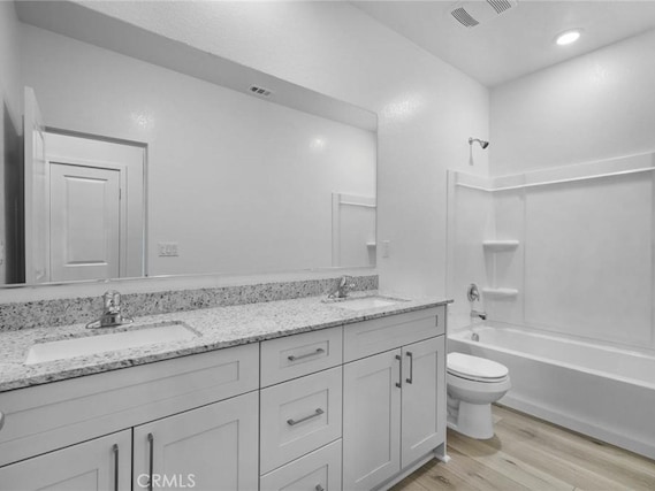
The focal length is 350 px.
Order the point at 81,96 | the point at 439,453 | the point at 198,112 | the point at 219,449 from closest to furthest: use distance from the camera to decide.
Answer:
the point at 219,449 → the point at 81,96 → the point at 198,112 → the point at 439,453

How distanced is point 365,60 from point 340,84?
1.04 ft

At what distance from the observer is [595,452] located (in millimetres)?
2139

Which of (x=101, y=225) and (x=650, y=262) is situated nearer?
(x=101, y=225)

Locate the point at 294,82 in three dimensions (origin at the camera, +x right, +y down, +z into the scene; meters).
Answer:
(-0.18, -0.89, 1.92)

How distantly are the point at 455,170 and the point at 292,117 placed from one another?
1618 millimetres

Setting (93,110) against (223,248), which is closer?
(93,110)

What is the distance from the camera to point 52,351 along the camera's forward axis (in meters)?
1.09

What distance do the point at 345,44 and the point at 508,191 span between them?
6.63ft

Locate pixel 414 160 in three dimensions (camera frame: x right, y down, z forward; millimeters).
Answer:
(637, -625, 2619)

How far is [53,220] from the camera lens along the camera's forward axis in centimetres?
127

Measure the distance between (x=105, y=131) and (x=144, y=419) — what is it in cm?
109

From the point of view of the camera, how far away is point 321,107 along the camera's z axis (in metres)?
2.08

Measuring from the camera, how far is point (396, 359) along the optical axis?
5.57ft

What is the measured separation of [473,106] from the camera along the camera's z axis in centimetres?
320

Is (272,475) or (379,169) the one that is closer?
(272,475)

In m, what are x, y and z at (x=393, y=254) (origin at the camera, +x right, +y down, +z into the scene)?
(0.45, 0.06, 2.47)

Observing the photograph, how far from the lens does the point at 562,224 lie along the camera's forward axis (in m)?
2.95

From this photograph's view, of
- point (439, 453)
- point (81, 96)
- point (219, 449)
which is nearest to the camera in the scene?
point (219, 449)

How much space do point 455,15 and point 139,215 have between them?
2261mm

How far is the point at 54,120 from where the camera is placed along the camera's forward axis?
1272mm

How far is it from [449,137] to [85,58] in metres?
2.52

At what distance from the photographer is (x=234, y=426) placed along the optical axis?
1.12 meters
